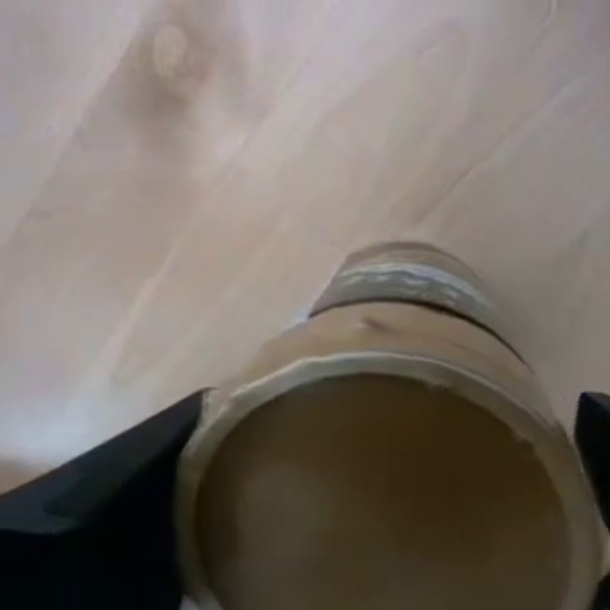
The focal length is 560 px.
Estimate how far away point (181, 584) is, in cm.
8.5
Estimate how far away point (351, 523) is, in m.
0.079
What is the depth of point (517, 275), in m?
0.172
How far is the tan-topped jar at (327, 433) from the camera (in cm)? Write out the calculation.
Physical size: about 5.0 cm
Endpoints: (193, 433), (563, 433)
Size in the image = 563 - 193 = 370 px
Depth = focal length * physical size / size in the image = 560 * 5.0 / 370 = 7.6 cm
